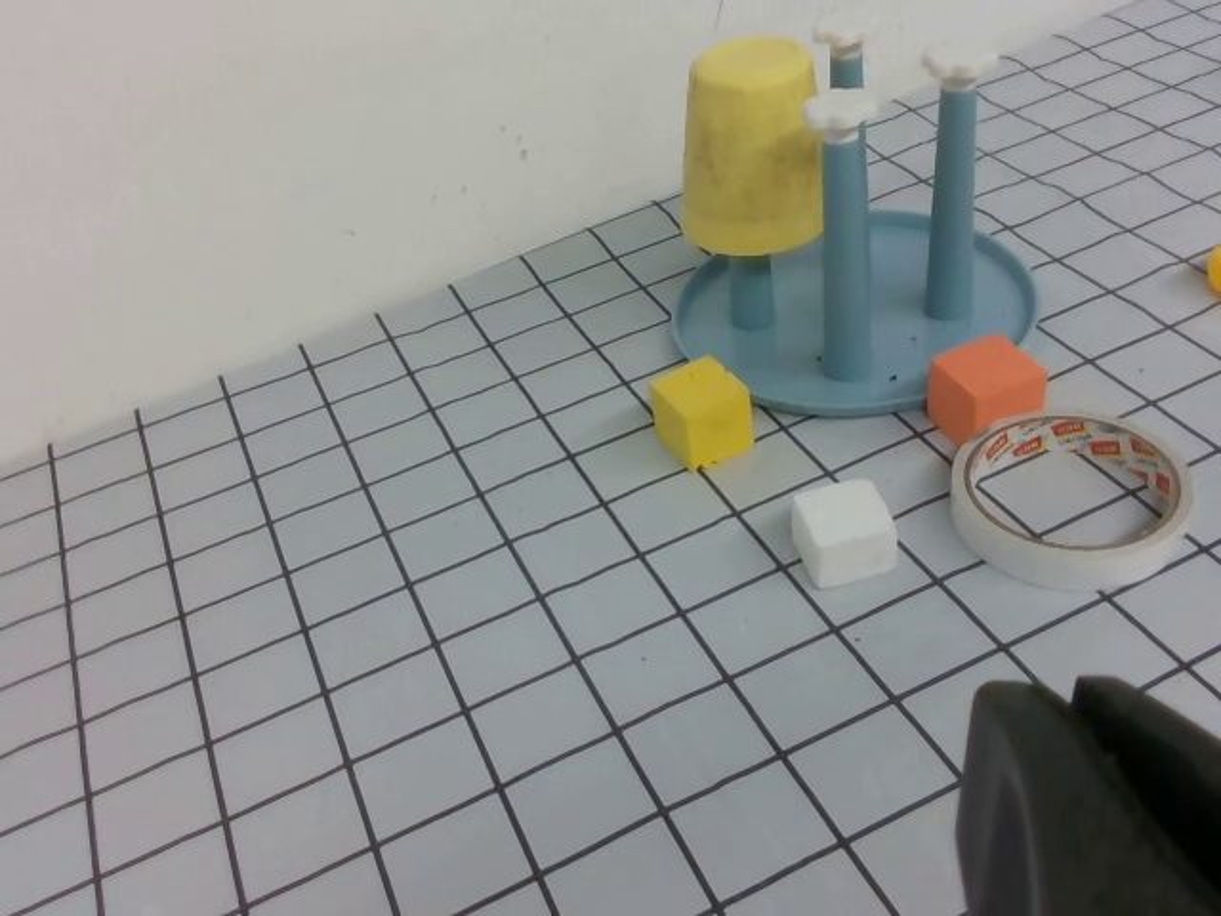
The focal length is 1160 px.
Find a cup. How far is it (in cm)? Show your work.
Location: (754, 144)
Opposite edges: (752, 37), (752, 256)
Apparent size = 256 - 37 = 219 px
Physical size ≈ 10.1 cm
Depth = focal length · physical size / apparent size = 1160 · 10.1 / 219 = 53.5 cm
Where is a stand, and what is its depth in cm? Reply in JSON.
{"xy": [993, 287], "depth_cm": 62.0}
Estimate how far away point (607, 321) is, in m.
0.660
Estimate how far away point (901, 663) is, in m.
0.445
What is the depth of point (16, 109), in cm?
55.7
